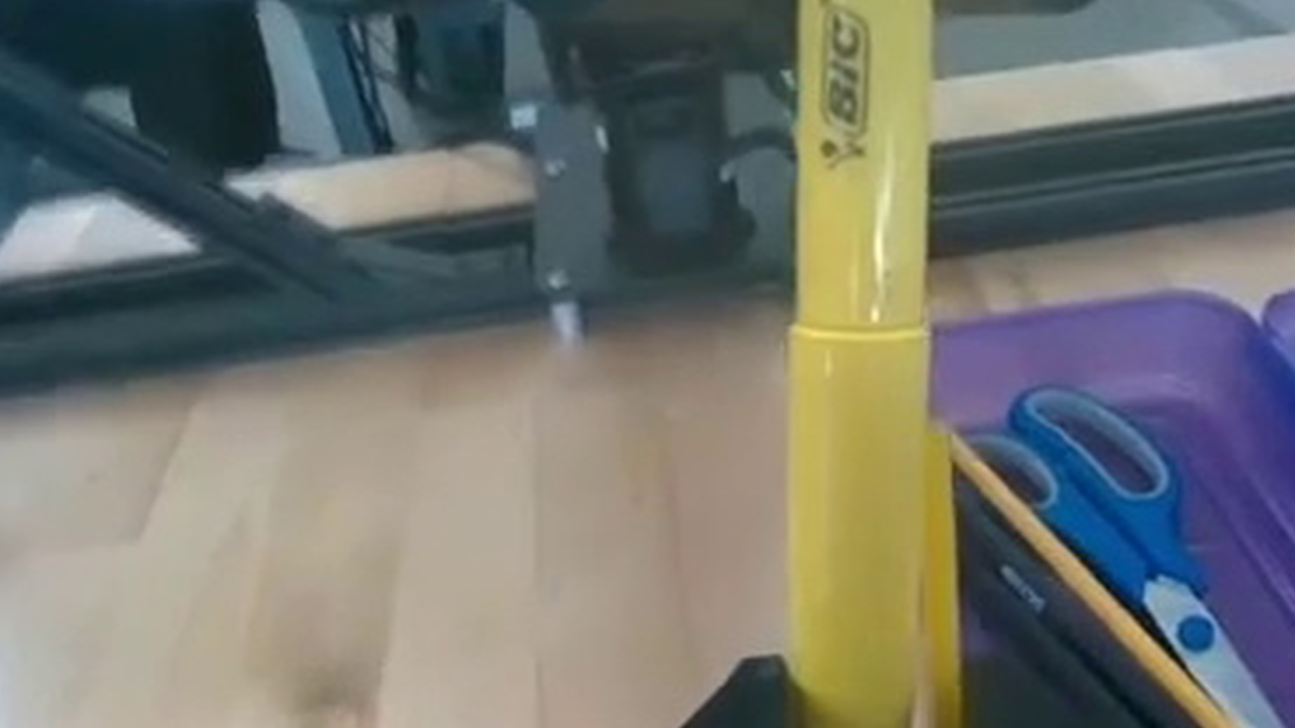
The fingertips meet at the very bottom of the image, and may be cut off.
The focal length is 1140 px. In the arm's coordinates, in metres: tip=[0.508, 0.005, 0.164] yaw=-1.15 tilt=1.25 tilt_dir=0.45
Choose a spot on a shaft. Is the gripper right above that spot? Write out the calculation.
Shaft: at (852, 110)
Spot straight below the gripper: (891, 725)
Error right in the image ≈ -0.001 m
Error up in the image ≈ 0.013 m
Image right, in the arm's axes = (cos(yaw), sin(yaw)) = (cos(-1.15), sin(-1.15)) = (0.408, -0.913)
Image up, in the arm's axes = (-sin(yaw), cos(yaw)) = (0.913, 0.408)
Move = error right × image right + error up × image up = -0.001 × (0.408, -0.913) + 0.013 × (0.913, 0.408) = (0.011, 0.006) m
Target = tip + move = (0.508, 0.005) + (0.011, 0.006) = (0.519, 0.011) m
Length of the move = √(0.011² + 0.006²) = 0.013 m
Lined up (within 0.02 m)? 0.013 < 0.02, so yes
